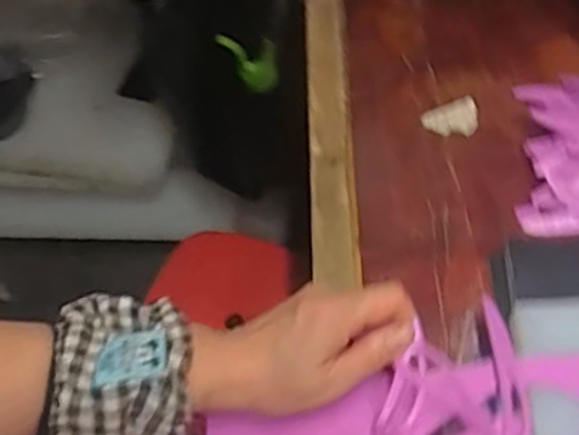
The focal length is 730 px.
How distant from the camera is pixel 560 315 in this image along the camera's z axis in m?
0.46

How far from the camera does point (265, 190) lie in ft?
4.25

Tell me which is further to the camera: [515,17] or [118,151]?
[118,151]

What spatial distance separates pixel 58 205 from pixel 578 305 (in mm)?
1198

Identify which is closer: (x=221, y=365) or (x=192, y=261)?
(x=221, y=365)

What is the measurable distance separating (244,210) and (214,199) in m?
0.07

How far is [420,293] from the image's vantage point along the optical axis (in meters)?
0.50

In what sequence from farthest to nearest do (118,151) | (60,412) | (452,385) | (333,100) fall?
(118,151) > (333,100) > (452,385) > (60,412)

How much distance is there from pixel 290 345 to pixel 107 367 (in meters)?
0.10

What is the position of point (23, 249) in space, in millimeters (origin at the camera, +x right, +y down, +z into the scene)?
(-531, 64, 1496)

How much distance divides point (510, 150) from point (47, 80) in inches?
43.88

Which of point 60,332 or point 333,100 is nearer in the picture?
point 60,332

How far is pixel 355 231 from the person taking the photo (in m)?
0.51

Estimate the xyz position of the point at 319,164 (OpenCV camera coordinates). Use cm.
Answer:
(2.2, -3.9, 53.7)

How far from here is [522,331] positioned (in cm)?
45.3

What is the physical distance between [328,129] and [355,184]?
48mm

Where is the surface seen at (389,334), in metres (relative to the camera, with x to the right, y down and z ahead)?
(0.056, 0.066, 0.410)

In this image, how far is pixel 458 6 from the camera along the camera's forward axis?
628 mm

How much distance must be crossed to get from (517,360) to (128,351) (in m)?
0.23

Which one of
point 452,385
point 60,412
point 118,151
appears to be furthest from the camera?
point 118,151

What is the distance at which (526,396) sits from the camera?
16.78 inches

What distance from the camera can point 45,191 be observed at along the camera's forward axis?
1.46 metres

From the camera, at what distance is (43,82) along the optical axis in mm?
1443
